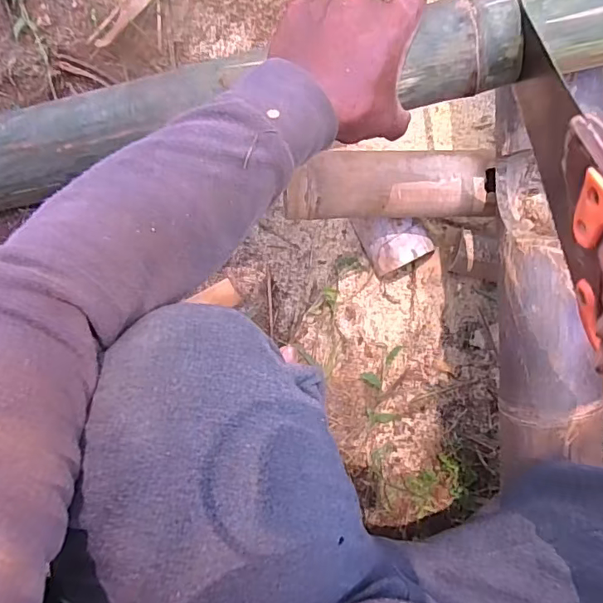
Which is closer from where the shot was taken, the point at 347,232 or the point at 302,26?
the point at 302,26

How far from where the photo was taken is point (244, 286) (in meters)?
0.612

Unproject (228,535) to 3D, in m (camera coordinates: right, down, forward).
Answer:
(-0.031, 0.102, 0.213)

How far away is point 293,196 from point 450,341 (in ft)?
0.881

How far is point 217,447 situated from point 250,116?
192 millimetres

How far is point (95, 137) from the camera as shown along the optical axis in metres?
0.392

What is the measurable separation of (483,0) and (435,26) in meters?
0.038

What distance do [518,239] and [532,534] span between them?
255 millimetres

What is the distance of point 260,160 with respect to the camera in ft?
0.955

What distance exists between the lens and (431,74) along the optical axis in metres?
0.362

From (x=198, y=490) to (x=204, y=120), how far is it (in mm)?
203

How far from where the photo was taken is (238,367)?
21.8cm

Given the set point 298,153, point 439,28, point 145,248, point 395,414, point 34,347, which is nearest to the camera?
point 34,347

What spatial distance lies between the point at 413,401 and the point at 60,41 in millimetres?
623

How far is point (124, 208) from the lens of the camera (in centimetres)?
25.4

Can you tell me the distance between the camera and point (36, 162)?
1.334ft

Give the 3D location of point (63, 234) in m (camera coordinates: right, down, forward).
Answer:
(-0.113, -0.032, 0.239)

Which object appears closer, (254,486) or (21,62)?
(254,486)

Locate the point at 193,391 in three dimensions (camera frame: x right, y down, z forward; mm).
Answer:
(-45, 38, 207)

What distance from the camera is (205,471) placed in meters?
0.200

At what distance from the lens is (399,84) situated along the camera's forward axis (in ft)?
1.194

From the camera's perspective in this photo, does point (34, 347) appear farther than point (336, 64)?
No

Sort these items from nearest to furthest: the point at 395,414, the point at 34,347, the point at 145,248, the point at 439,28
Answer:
the point at 34,347
the point at 145,248
the point at 439,28
the point at 395,414
